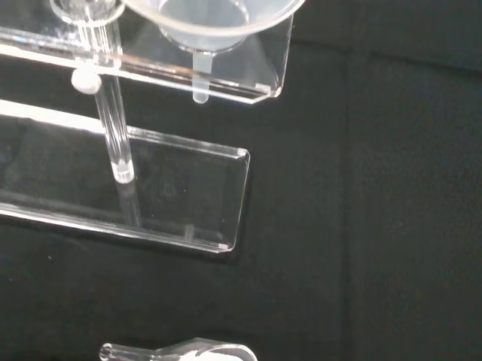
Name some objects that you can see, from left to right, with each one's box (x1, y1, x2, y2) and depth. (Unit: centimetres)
clear acrylic rack: [0, 0, 303, 253], 37.7 cm
clear glass tube: [95, 76, 135, 184], 28.1 cm

